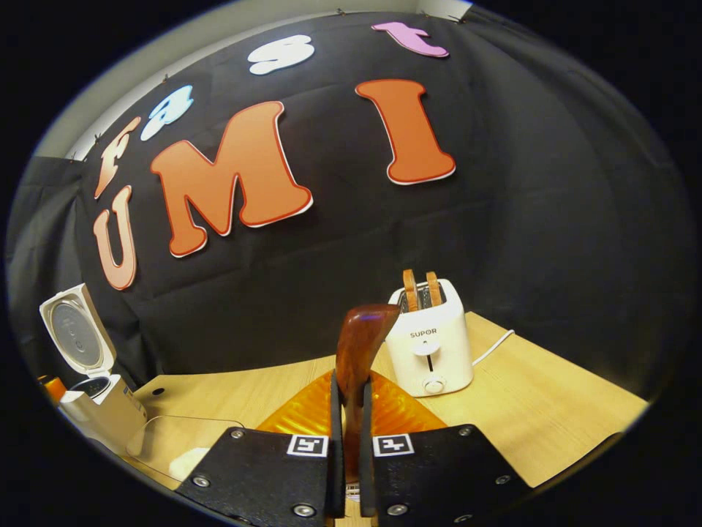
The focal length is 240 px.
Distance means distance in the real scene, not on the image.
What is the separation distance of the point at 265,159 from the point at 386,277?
0.331 meters

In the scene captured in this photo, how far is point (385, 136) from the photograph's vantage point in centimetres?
37.3

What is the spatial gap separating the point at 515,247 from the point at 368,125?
1.359 feet

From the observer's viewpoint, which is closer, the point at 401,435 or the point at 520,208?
the point at 401,435

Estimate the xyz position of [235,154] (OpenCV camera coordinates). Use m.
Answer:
(-0.214, -0.234, 0.359)

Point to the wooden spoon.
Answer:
(360,344)

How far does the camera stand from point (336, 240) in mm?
407

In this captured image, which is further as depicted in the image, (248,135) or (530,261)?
(530,261)

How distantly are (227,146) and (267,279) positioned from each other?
30.6cm

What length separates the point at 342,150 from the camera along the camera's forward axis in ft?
1.238

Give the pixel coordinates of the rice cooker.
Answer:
(97, 395)

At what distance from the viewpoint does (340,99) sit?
36.1cm

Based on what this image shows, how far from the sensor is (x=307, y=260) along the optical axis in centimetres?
41.1

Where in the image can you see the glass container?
[178, 443]

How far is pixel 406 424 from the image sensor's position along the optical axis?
0.252ft

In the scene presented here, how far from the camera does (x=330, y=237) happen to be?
1.331 feet

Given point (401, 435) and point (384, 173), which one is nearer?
point (401, 435)

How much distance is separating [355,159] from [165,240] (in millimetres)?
400

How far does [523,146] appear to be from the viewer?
1.203 ft

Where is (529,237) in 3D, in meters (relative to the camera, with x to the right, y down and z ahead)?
(0.404, -0.070, 0.418)

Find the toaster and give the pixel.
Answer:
(430, 339)
